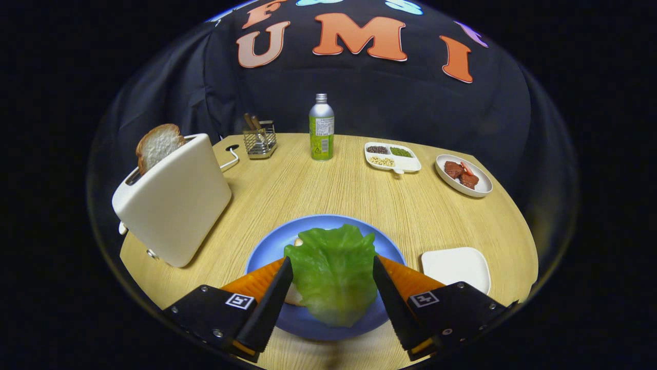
Estimate the real-world distance between point <256, 190> and the white divided dish seen at <394, 156>. Reply in plain English.
About 381 mm, straight-line.
I want the depth gap: how far behind the blue plate seen at <267, 252> is the green bottle seen at <321, 131>? Reply in plain English.
About 189 mm.
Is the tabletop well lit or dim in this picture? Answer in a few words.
Well lit
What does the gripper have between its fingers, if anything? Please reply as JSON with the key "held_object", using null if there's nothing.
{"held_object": "green lettuce leaf"}
Are the camera and the wooden table seen at <318, 190> separated by more than 180 mm? Answer yes or no.
Yes.
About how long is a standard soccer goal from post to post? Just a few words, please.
About 7.3 metres
What's the depth of the leafy greens seen at <332, 272> in this frame? Reply in plain English.
About 154 mm from the camera.
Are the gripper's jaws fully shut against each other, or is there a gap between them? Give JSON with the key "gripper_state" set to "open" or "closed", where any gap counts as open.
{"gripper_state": "open"}
